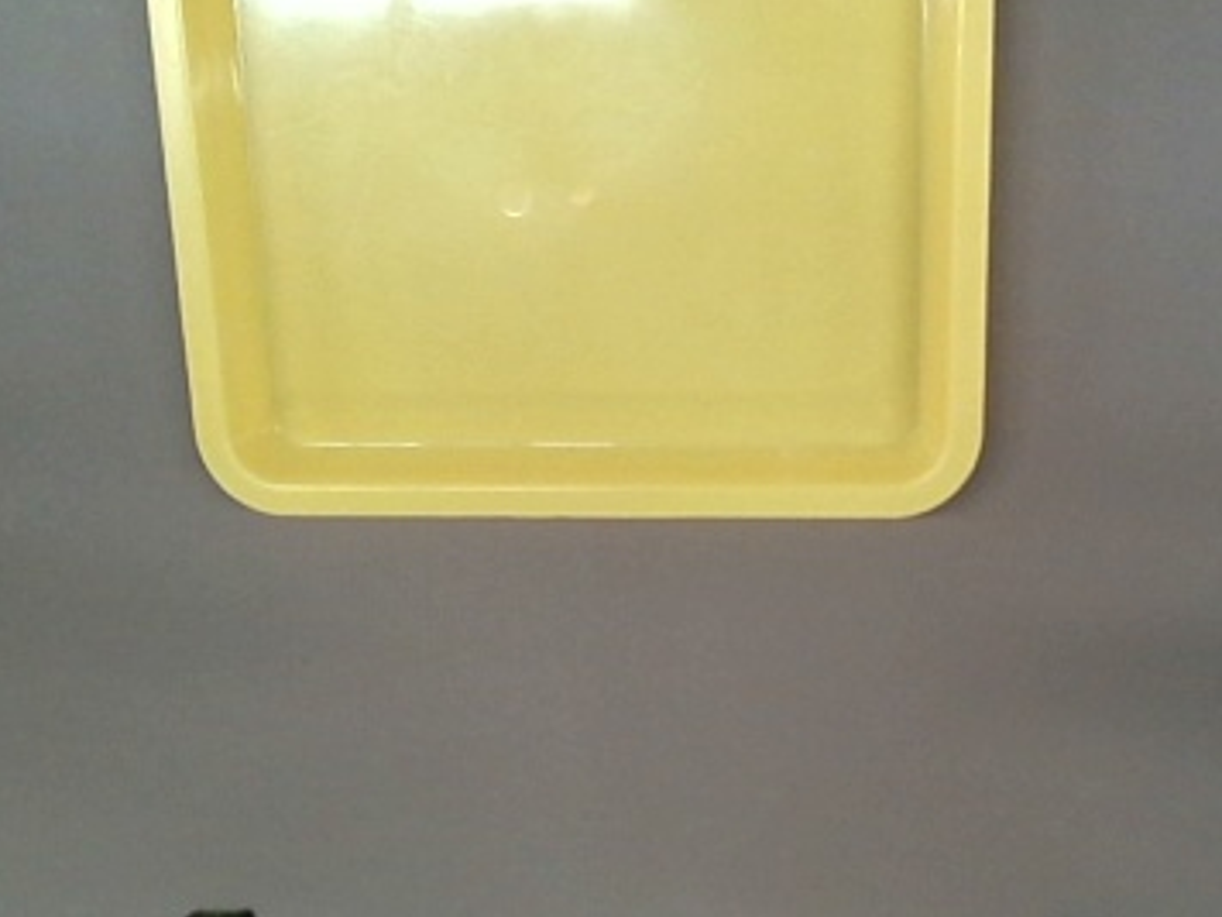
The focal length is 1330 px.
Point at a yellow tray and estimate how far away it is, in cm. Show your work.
Position in the image: (571, 187)
Edge pixels: (166, 176), (990, 176)
Apparent span = 990 - 166 = 824 px
True span ≈ 33.4 cm
Distance = focal length × true span / apparent span = 1330 × 33.4 / 824 = 53.9 cm
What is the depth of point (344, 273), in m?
0.570
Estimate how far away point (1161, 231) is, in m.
0.543
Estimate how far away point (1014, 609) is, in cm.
58.5
